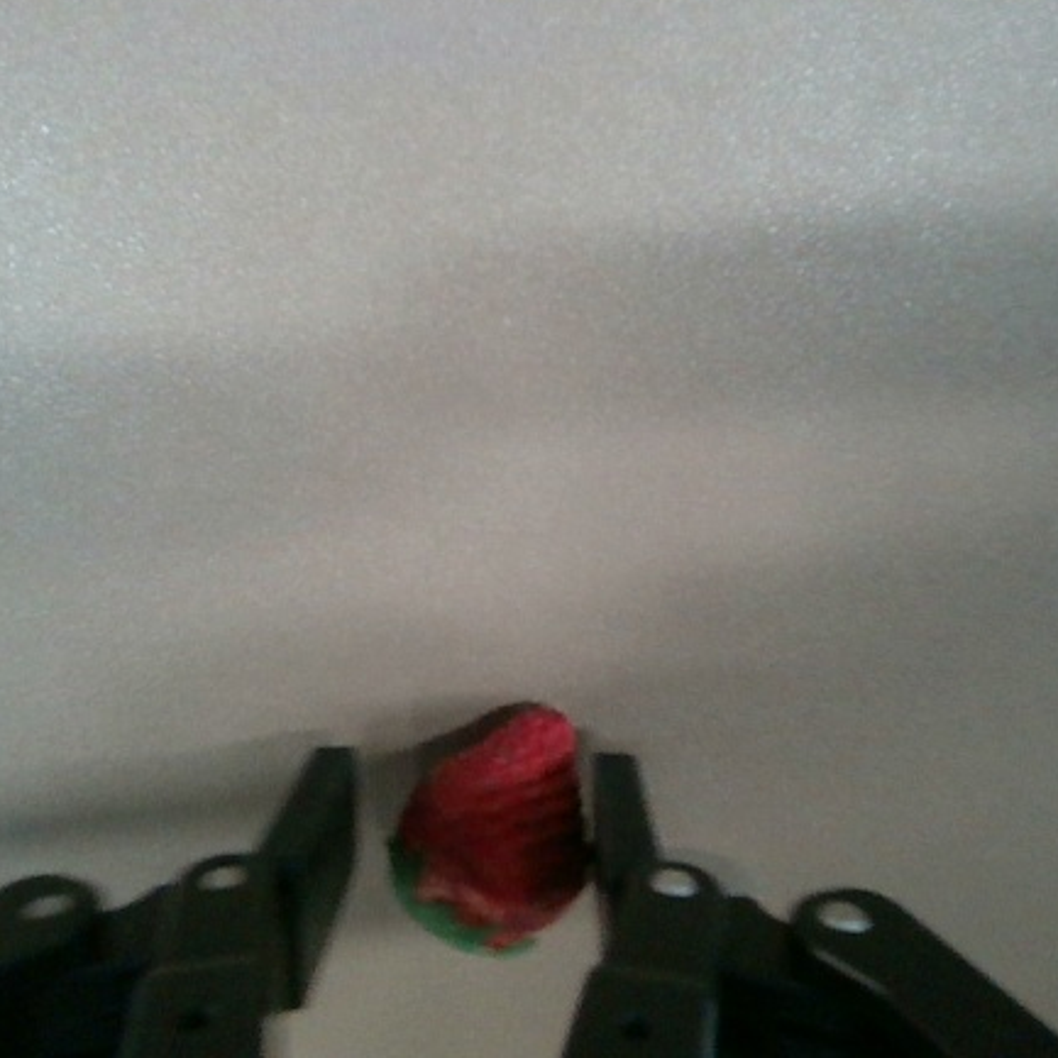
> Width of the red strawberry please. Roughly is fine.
The physical width of the red strawberry comes out to 3 centimetres.
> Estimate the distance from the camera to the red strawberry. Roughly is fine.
From the viewpoint of this photo, the red strawberry is 15 centimetres away.
